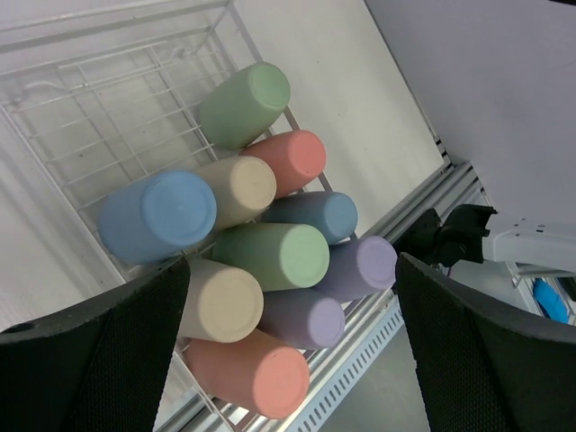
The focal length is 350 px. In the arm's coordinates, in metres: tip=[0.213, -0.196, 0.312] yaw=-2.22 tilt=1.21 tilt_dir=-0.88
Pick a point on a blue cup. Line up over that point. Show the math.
Blue cup: at (157, 216)
Going straight down, the gripper lands at: (152, 292)
Error right in the picture ≈ -0.031 m
Error up in the picture ≈ 0.048 m
Picture right, in the arm's axes = (cos(yaw), sin(yaw)) = (cos(-2.22), sin(-2.22)) = (-0.605, -0.797)
Picture up, in the arm's axes = (-sin(yaw), cos(yaw)) = (0.797, -0.605)
Move = error right · picture right + error up · picture up = -0.031 · (-0.605, -0.797) + 0.048 · (0.797, -0.605) = (0.057, -0.004) m
New position = tip + move = (0.213, -0.196) + (0.057, -0.004) = (0.270, -0.200) m
Distance to move = √(0.057² + (-0.004)²) = 0.057 m
Lined up before the move (within 0.02 m)? 0.057 ≥ 0.02, so no
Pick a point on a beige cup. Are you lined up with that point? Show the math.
Beige cup: at (240, 182)
Going straight down, the gripper lands at: (152, 292)
Error right in the picture ≈ 0.045 m
Error up in the picture ≈ 0.097 m
Picture right, in the arm's axes = (cos(yaw), sin(yaw)) = (cos(-2.22), sin(-2.22)) = (-0.605, -0.797)
Picture up, in the arm's axes = (-sin(yaw), cos(yaw)) = (0.797, -0.605)
Move = error right · picture right + error up · picture up = 0.045 · (-0.605, -0.797) + 0.097 · (0.797, -0.605) = (0.050, -0.095) m
New position = tip + move = (0.213, -0.196) + (0.050, -0.095) = (0.263, -0.291) m
Distance to move = √(0.050² + (-0.095)²) = 0.107 m
Lined up (within 0.02 m)? 0.107 ≥ 0.02, so no
